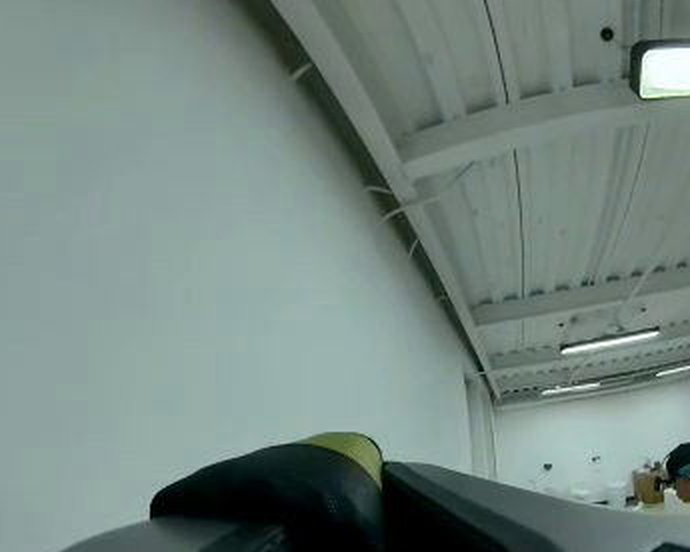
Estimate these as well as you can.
[INFO] camera range to the spot at column 149, row 155: 0.55m
[INFO] depth reading for the spot at column 529, row 391: 4.18m
[INFO] greater camera distance (the spot at column 185, row 317, the spot at column 637, row 333): The spot at column 637, row 333
[INFO] camera depth of the spot at column 603, row 301: 2.40m
[INFO] camera range to the spot at column 219, row 411: 0.50m
[INFO] the spot at column 463, row 143 distance to camera: 1.35m
[INFO] distance the spot at column 603, row 301 to the spot at column 219, row 411: 3.38m
